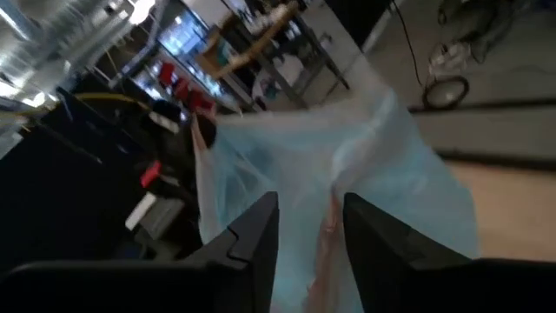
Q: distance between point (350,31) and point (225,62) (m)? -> 1.42
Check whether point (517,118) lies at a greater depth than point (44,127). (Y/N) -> N
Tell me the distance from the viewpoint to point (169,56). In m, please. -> 4.32
